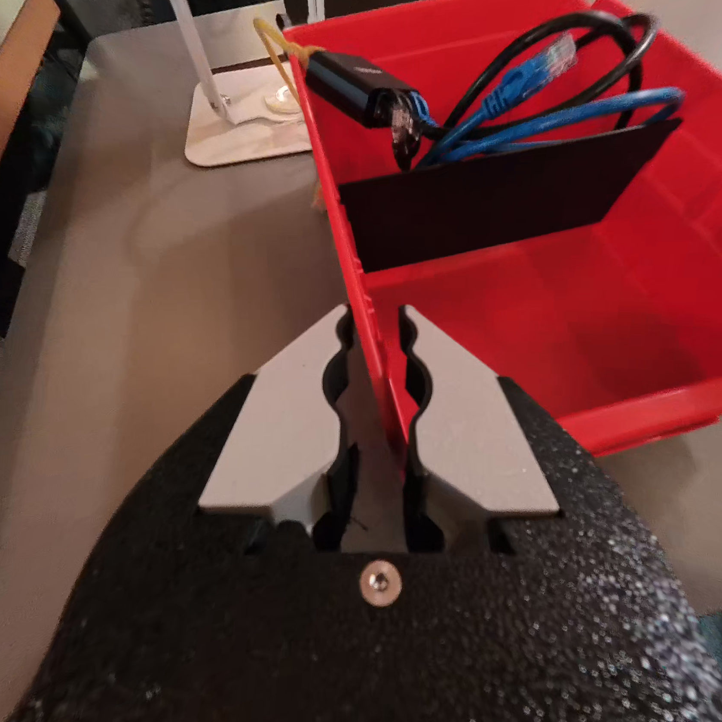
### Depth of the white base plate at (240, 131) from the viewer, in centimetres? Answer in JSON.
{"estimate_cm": 34.4}

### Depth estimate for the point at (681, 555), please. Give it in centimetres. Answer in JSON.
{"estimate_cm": 17.0}

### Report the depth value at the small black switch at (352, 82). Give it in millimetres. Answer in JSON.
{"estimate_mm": 189}

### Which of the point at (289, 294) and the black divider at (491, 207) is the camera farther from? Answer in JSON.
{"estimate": "point at (289, 294)"}

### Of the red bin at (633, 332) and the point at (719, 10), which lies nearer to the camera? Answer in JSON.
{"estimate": "red bin at (633, 332)"}

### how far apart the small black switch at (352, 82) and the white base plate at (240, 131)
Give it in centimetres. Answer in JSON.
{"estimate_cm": 20.8}

